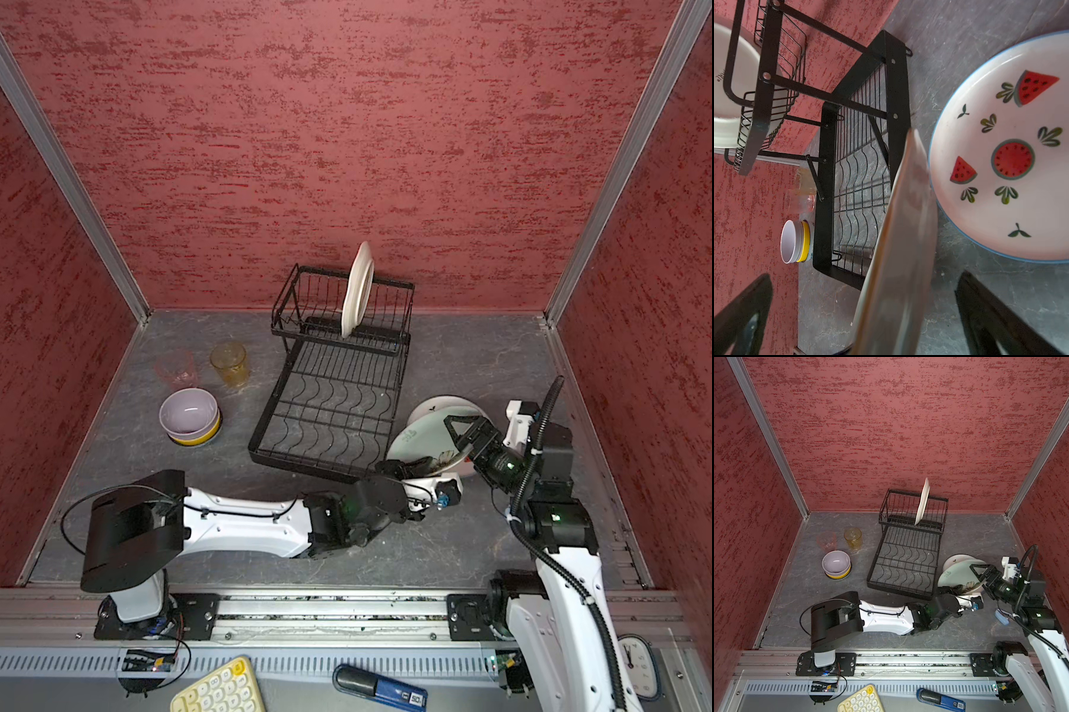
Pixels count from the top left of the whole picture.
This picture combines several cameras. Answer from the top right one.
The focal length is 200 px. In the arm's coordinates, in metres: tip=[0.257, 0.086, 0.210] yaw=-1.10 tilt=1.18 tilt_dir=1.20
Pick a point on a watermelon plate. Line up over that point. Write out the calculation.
Watermelon plate: at (1042, 147)
Going straight down, the gripper lands at: (1022, 262)
Gap right in the image ≈ 0.031 m
Gap up in the image ≈ 0.099 m
Image right, in the arm's axes = (cos(yaw), sin(yaw)) = (cos(-1.10), sin(-1.10)) = (0.454, -0.891)
Image up, in the arm's axes = (-sin(yaw), cos(yaw)) = (0.891, 0.454)
Move = gap right * image right + gap up * image up = 0.031 * (0.454, -0.891) + 0.099 * (0.891, 0.454) = (0.102, 0.017) m
New position = tip + move = (0.257, 0.086) + (0.102, 0.017) = (0.359, 0.103) m
Length of the move = sqrt(0.102^2 + 0.017^2) = 0.103 m
Lined up to begin with (within 0.02 m)? 0.103 >= 0.02, so no
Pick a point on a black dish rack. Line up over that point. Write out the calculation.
Black dish rack: at (858, 154)
Going straight down, the gripper lands at: (1022, 262)
Gap right in the image ≈ -0.279 m
Gap up in the image ≈ 0.194 m
Image right, in the arm's axes = (cos(yaw), sin(yaw)) = (cos(-1.10), sin(-1.10)) = (0.454, -0.891)
Image up, in the arm's axes = (-sin(yaw), cos(yaw)) = (0.891, 0.454)
Move = gap right * image right + gap up * image up = -0.279 * (0.454, -0.891) + 0.194 * (0.891, 0.454) = (0.046, 0.337) m
New position = tip + move = (0.257, 0.086) + (0.046, 0.337) = (0.303, 0.423) m
Length of the move = sqrt(0.046^2 + 0.337^2) = 0.340 m
Lined up to begin with (within 0.02 m)? 0.340 >= 0.02, so no
